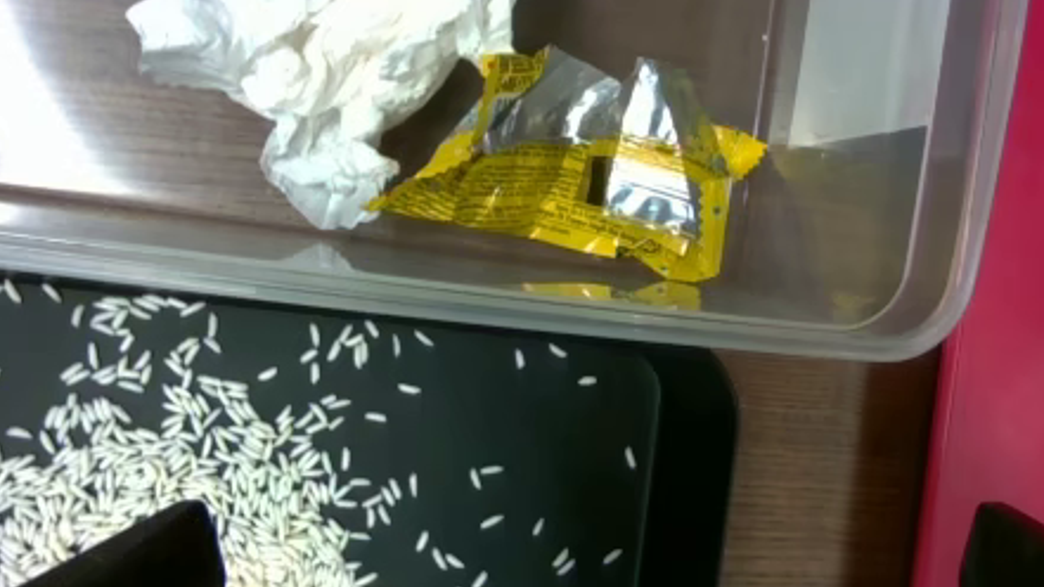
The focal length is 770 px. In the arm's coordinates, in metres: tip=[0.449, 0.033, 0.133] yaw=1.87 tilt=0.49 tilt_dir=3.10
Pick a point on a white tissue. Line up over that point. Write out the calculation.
White tissue: at (330, 53)
Going straight down, the gripper lands at: (512, 384)
Gap right in the image ≈ -0.049 m
Gap up in the image ≈ 0.088 m
Image right, in the arm's axes = (cos(yaw), sin(yaw)) = (cos(1.87), sin(1.87)) = (-0.295, 0.956)
Image up, in the arm's axes = (-sin(yaw), cos(yaw)) = (-0.956, -0.295)
Move = gap right * image right + gap up * image up = -0.049 * (-0.295, 0.956) + 0.088 * (-0.956, -0.295) = (-0.070, -0.073) m
New position = tip + move = (0.449, 0.033) + (-0.070, -0.073) = (0.379, -0.040) m
Distance to move = sqrt((-0.070)^2 + (-0.073)^2) = 0.101 m
Lined up before moving (within 0.02 m)? 0.101 >= 0.02, so no
